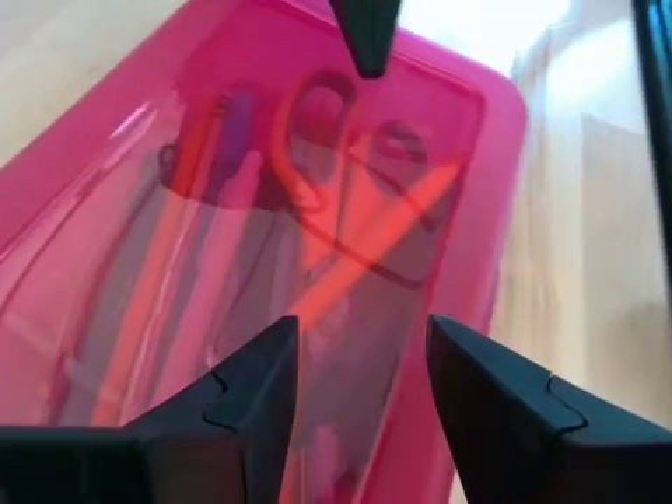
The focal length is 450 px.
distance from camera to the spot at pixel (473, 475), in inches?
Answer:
That's 3.2 in.
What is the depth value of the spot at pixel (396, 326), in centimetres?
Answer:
18.8 cm, roughly.
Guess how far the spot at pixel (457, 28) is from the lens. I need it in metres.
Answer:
It's about 0.299 m away.
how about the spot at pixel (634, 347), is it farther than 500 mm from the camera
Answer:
no
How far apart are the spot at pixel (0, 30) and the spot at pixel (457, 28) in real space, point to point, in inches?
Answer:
roughly 10.1 in
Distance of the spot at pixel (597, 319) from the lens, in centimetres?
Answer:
20.7 cm or so.
